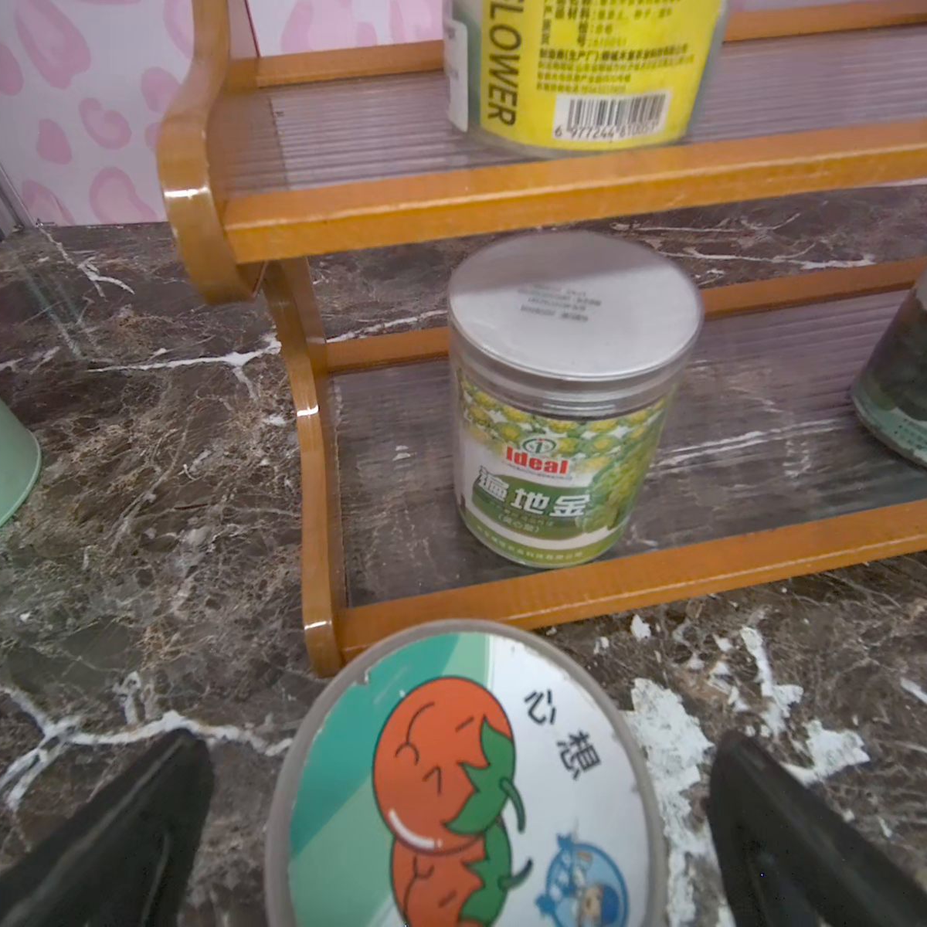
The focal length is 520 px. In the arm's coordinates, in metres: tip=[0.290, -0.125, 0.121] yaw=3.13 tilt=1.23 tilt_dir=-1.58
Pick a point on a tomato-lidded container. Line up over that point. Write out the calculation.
Tomato-lidded container: pixel (467, 803)
Spot straight below the gripper: (456, 790)
Error right in the picture ~ 0.002 m
Error up in the picture ~ -0.003 m
Picture right, in the arm's axes = (cos(yaw), sin(yaw)) = (cos(3.13), sin(3.13)) = (-1.000, 0.012)
Picture up, in the arm's axes = (-sin(yaw), cos(yaw)) = (-0.012, -1.000)
Move = error right * picture right + error up * picture up = 0.002 * (-1.000, 0.012) + (-0.003) * (-0.012, -1.000) = (-0.002, 0.003) m
New position = tip + move = (0.290, -0.125) + (-0.002, 0.003) = (0.288, -0.122) m
Length of the move = sqrt((-0.002)**2 + 0.003**2) = 0.004 m
Already lined up (within 0.02 m)? 0.004 < 0.02, so yes
